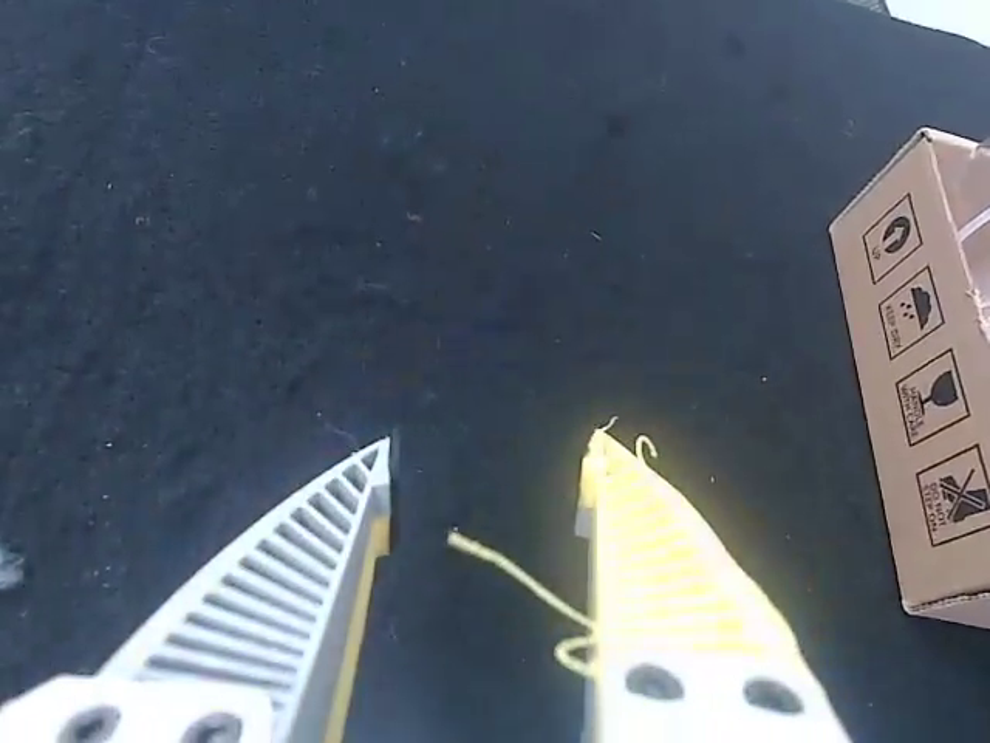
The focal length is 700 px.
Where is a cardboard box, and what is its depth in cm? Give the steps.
Position in the image: (913, 239)
Edge pixels: (910, 141), (910, 612)
Size in the image = 612 − 141 = 471 px
Real size ≈ 15.7 cm
Depth = focal length × real size ÷ size in the image = 700 × 15.7 ÷ 471 = 23.3 cm
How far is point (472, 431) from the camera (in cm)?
20.7
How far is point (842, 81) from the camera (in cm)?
34.2
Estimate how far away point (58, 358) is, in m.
0.19
